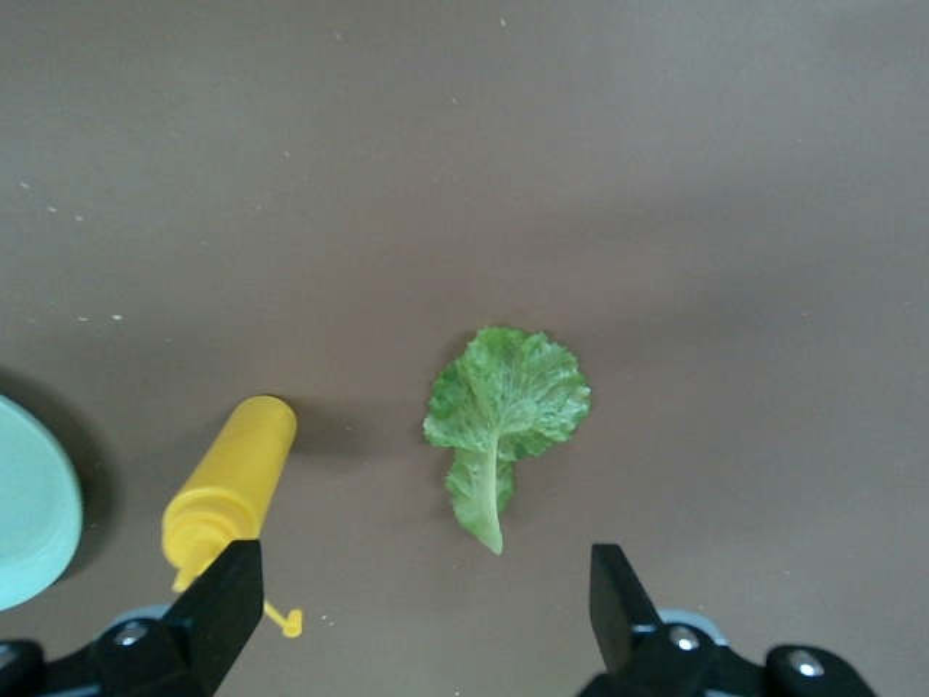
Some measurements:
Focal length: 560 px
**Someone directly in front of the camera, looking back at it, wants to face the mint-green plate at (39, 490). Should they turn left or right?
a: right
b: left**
a

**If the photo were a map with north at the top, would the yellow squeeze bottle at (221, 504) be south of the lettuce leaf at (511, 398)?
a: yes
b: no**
a

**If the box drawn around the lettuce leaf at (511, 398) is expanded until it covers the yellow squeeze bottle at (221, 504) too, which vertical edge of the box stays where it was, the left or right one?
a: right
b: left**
a

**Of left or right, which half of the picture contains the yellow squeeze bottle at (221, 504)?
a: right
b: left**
b

